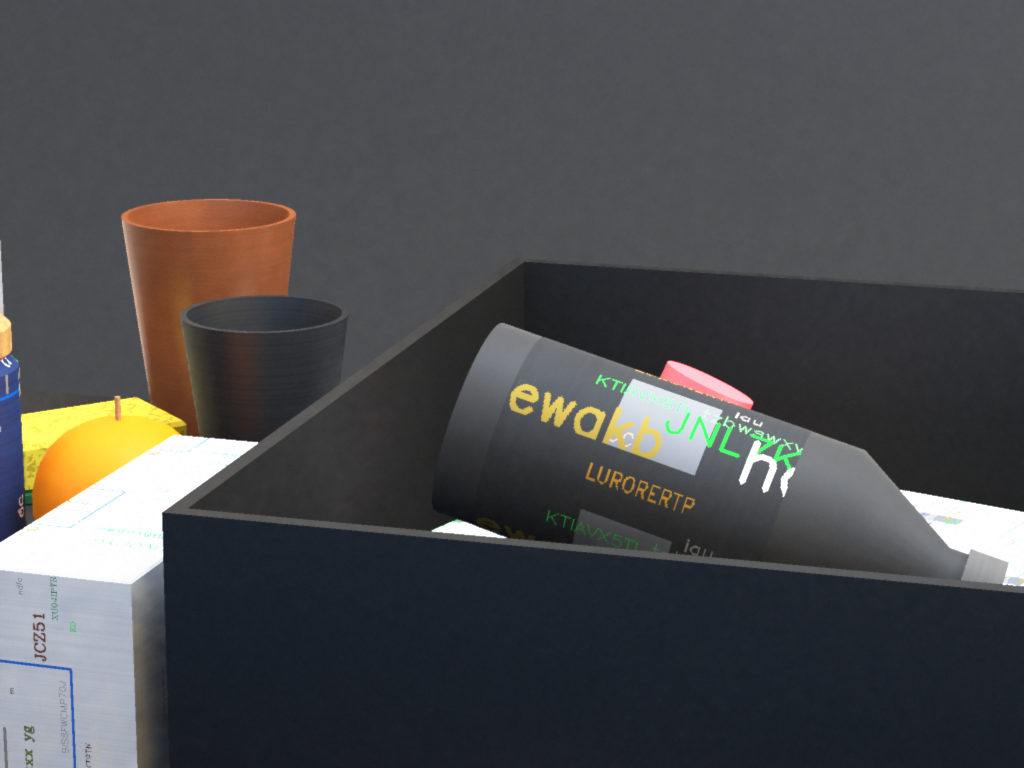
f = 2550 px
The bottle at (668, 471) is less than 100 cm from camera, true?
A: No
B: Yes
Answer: B
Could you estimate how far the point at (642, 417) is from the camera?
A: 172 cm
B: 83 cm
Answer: B
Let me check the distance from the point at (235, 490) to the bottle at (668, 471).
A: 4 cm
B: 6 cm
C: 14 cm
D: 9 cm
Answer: C
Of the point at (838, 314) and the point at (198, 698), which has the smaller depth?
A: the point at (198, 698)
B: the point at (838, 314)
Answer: A
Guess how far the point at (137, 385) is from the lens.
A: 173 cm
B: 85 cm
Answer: A
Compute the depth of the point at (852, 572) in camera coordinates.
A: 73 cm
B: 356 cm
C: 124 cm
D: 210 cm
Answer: A
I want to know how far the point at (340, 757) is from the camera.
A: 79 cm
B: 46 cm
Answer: A
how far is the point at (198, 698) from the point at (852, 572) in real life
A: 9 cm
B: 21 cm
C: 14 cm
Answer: B
